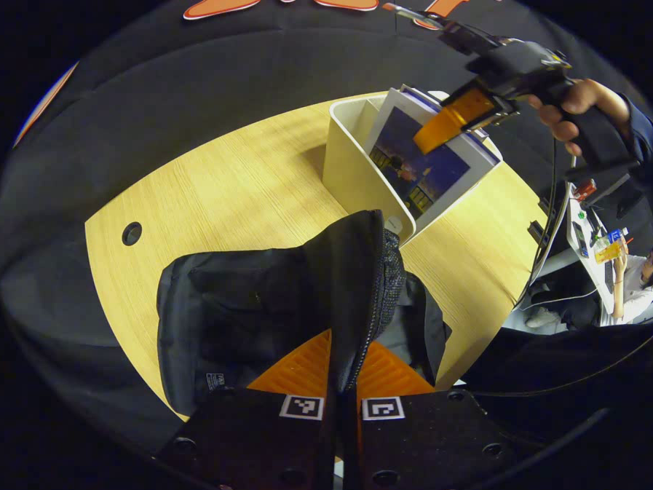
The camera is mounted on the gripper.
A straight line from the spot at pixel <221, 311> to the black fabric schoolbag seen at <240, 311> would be 29 millimeters long.
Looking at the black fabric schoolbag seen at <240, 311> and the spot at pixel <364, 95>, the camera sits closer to the black fabric schoolbag seen at <240, 311>.
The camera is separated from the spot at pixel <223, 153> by 482 millimeters.
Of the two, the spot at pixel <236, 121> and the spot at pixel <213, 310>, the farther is the spot at pixel <236, 121>.
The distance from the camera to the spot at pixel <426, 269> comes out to 423 millimeters.
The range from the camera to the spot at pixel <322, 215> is 441 millimeters.
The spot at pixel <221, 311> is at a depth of 301 millimeters.
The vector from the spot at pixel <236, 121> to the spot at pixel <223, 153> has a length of 110 millimeters.
